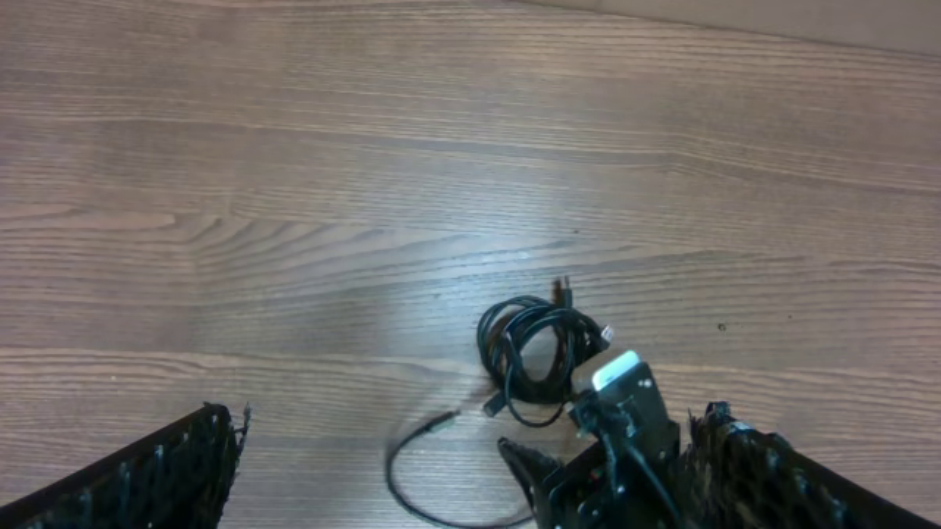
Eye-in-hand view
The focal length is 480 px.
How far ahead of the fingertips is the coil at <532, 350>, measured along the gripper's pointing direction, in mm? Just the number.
306

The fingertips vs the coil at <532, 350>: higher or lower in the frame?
lower

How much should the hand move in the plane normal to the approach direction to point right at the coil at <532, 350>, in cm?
right by 5.8 / down by 20.4

